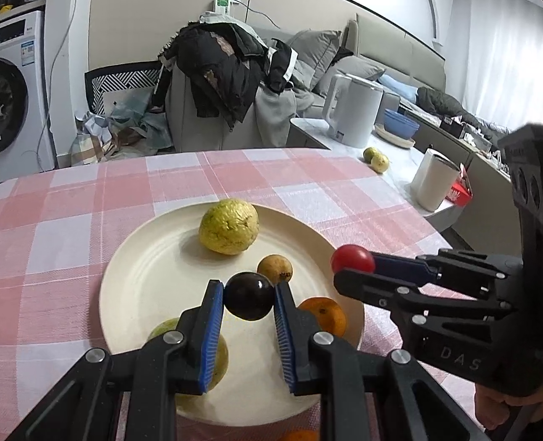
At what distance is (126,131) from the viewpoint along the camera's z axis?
1056mm

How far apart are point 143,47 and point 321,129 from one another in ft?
3.46

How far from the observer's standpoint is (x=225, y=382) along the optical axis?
13.3 cm

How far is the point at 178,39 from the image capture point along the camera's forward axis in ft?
2.49

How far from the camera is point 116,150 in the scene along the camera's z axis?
0.98m

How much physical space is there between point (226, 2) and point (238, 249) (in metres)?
1.51

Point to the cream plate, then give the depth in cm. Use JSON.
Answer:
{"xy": [138, 277], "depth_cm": 17.0}

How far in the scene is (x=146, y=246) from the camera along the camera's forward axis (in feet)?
0.61

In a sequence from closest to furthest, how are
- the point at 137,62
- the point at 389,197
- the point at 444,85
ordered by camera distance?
the point at 389,197
the point at 137,62
the point at 444,85

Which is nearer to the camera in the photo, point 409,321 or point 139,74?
point 409,321

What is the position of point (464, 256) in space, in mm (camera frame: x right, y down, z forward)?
(155, 28, 162)

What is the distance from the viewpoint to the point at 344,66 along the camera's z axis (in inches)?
46.73

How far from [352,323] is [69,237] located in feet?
0.82

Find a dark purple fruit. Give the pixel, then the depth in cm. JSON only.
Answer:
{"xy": [248, 302], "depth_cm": 10.9}

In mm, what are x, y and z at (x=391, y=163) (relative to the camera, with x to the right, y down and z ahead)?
(376, -178, 733)

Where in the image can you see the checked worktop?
(24, 247)

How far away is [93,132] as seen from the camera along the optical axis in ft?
2.91

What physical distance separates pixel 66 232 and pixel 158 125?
1179 millimetres

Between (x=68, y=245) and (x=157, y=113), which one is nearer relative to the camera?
(x=68, y=245)

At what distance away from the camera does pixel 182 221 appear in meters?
0.21
